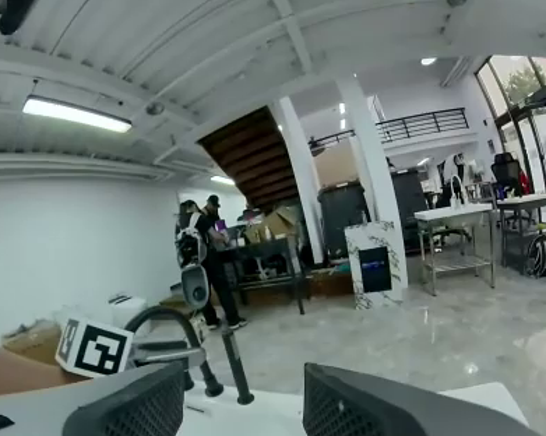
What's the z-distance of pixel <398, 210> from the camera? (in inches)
99.7 inches

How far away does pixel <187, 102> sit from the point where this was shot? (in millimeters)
2714 millimeters

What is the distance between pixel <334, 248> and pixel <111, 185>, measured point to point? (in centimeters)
374.9 centimeters

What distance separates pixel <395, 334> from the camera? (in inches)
55.3 inches

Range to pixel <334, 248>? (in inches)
107.9 inches

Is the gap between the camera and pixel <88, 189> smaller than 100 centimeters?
no

